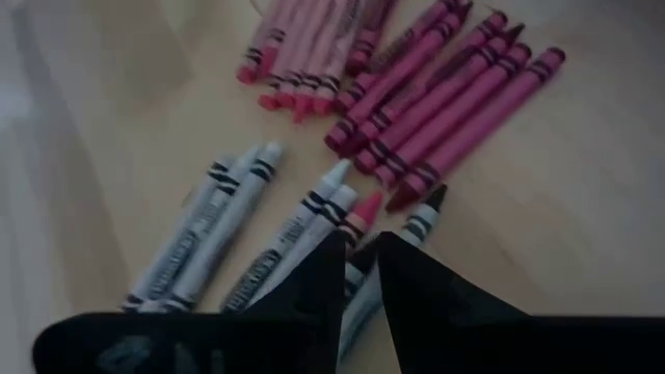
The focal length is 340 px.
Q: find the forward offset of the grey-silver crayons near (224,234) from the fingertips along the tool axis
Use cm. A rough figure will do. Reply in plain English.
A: About 2 cm.
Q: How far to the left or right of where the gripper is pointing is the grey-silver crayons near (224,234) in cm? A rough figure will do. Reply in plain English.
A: Best guess: 5 cm left.
